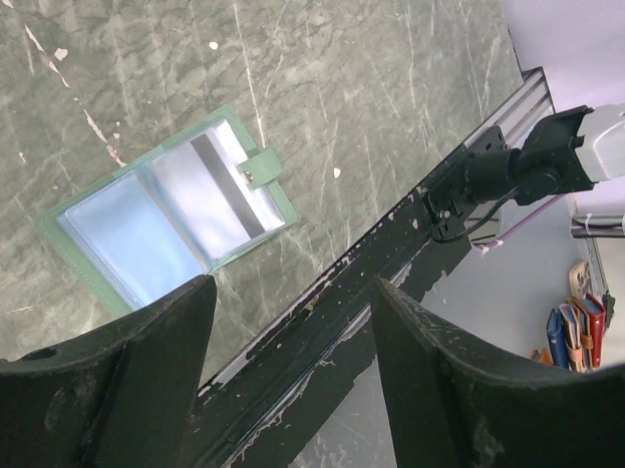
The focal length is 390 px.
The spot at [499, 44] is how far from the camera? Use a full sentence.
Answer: The range from the camera to the spot at [499, 44] is 0.586 meters.
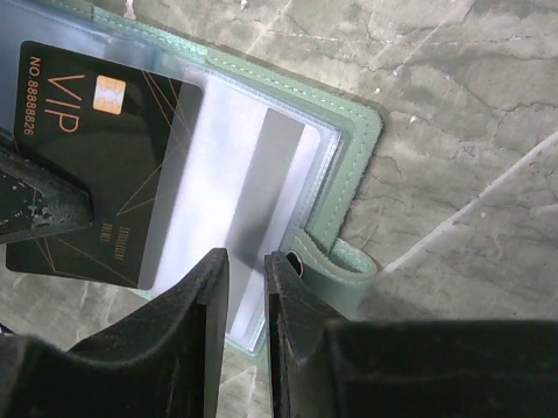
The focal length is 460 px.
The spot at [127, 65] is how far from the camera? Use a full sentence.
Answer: The range from the camera to the spot at [127, 65] is 0.137 meters.
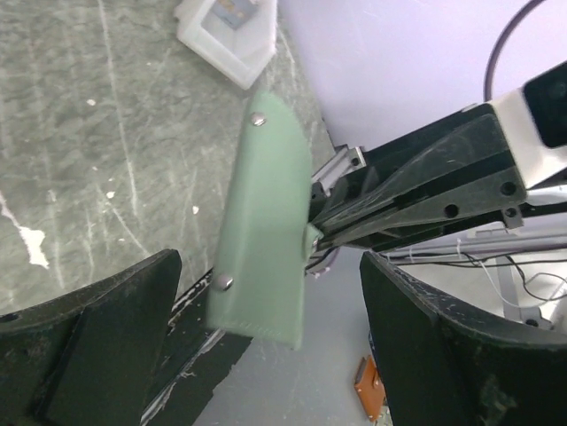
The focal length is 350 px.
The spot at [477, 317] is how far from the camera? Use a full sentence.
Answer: The range from the camera to the spot at [477, 317] is 0.078 meters.
